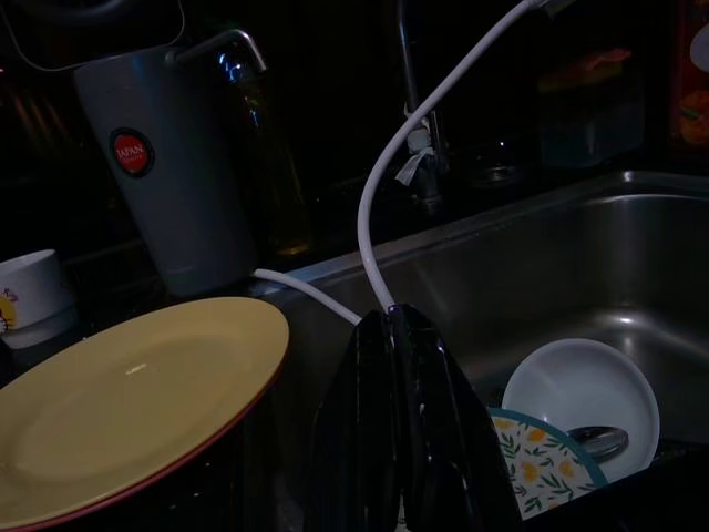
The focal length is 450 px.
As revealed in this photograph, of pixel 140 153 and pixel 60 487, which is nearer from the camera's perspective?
pixel 60 487

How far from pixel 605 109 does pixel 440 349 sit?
0.65 meters

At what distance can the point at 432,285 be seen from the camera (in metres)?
0.57

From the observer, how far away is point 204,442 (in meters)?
0.22

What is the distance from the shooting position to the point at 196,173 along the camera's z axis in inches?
17.96

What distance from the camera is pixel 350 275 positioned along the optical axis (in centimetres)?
54.8

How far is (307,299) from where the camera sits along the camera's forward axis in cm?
52.1

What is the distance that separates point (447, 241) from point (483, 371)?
7.35 inches

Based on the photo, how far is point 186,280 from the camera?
49.1cm

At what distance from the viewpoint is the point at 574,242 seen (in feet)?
1.97

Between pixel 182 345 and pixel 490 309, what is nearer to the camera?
pixel 182 345

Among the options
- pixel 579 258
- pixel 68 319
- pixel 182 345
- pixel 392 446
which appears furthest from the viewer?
pixel 579 258

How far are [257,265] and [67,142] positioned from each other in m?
0.28

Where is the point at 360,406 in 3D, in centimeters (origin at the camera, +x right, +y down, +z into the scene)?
(0.1, 2.3, 7.3)

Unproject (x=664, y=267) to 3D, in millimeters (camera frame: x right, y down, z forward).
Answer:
(387, 2, 568)

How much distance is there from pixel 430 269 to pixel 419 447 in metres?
0.51

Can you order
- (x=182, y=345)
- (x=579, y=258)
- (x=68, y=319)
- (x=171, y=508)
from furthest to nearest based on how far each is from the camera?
(x=579, y=258), (x=68, y=319), (x=182, y=345), (x=171, y=508)

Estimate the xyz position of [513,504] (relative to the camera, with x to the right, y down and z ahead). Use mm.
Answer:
(22, 33, 62)

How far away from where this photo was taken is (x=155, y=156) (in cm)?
43.8

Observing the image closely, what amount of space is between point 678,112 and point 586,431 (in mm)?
418

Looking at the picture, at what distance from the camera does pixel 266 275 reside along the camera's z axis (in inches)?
20.87

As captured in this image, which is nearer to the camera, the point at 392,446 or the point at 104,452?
the point at 392,446

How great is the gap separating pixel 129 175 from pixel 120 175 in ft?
0.04
